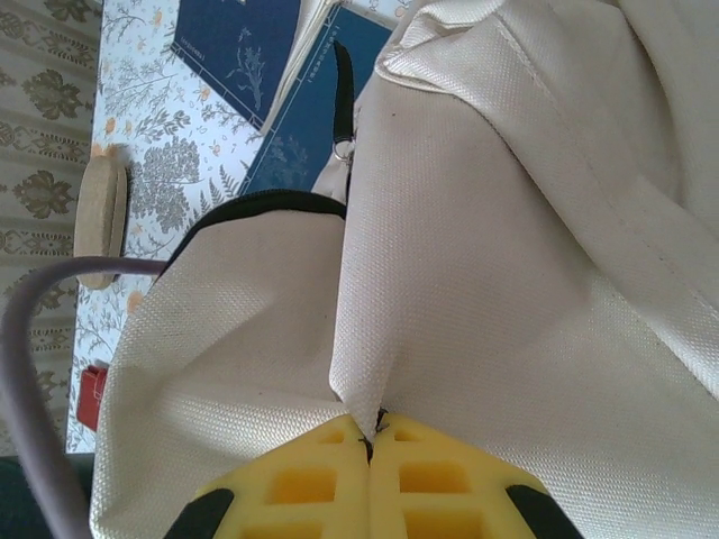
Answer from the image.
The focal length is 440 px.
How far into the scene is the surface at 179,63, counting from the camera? 483 millimetres
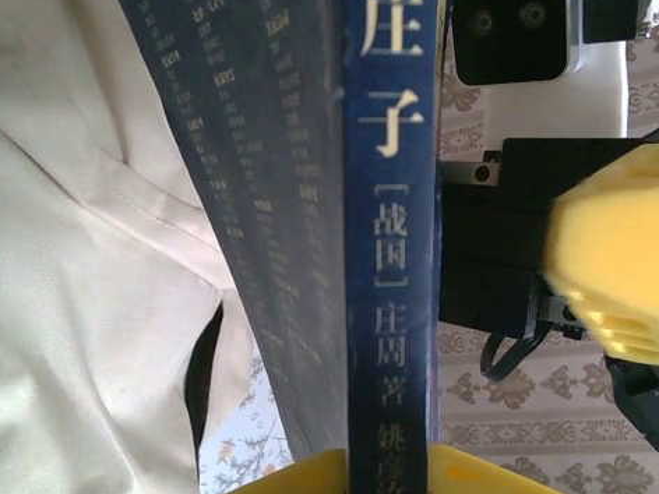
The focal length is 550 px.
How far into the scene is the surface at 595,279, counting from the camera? 98 millimetres
